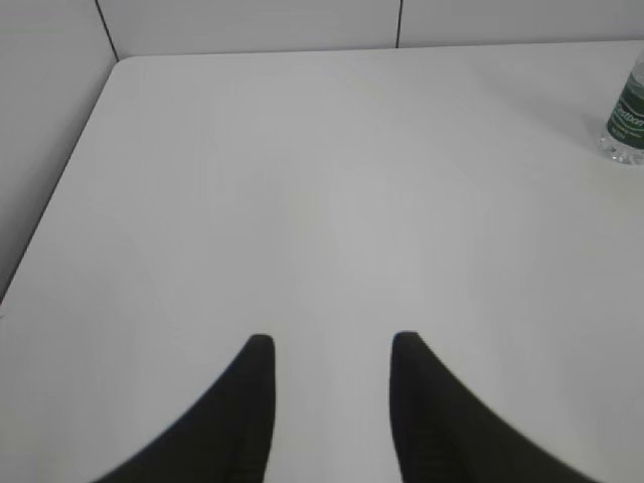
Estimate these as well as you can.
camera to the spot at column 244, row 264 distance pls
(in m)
0.448 m
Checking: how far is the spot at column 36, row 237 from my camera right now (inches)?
18.8 in
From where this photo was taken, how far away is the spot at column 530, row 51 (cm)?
67.5 cm
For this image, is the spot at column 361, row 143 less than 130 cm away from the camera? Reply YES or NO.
YES
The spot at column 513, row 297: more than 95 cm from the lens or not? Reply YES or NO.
NO
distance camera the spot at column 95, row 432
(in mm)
352 mm
